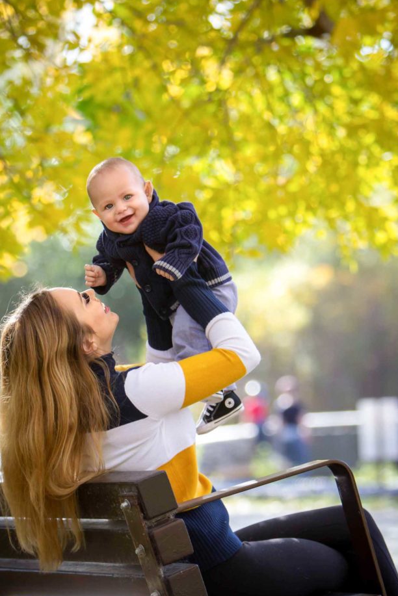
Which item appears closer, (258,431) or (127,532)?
(127,532)

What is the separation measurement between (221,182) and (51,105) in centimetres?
150

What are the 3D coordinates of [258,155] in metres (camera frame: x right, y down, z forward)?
(0.42, -1.00, 12.14)

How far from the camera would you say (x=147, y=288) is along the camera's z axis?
18.6 feet

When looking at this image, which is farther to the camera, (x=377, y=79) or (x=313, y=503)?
(x=313, y=503)

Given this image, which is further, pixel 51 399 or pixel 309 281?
pixel 309 281

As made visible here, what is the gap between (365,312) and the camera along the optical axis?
61.9 m

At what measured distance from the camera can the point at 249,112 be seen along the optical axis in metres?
13.3

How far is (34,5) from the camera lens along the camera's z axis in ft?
36.3

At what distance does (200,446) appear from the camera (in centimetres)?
3012

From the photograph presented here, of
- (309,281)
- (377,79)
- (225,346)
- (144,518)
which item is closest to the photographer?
(144,518)

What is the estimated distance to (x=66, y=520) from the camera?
455cm

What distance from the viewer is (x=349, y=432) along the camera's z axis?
99.5 feet

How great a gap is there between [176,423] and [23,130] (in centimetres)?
679

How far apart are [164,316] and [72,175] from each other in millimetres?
4990

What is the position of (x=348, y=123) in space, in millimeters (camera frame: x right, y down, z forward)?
(986, -1156, 11497)

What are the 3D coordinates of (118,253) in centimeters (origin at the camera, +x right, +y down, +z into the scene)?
(-26, -15, 573)

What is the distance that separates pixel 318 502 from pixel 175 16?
12001mm

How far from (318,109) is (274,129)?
1.02m

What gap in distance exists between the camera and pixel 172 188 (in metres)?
10.4

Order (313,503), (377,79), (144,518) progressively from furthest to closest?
(313,503)
(377,79)
(144,518)

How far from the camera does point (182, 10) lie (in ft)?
37.5

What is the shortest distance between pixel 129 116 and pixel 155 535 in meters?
8.33
